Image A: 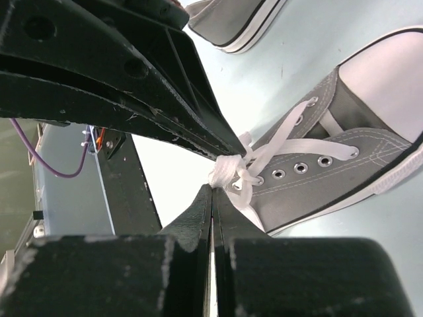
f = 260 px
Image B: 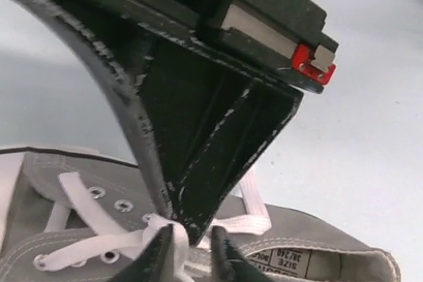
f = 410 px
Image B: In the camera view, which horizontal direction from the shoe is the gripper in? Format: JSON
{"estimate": "right"}

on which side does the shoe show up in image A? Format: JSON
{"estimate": "right"}

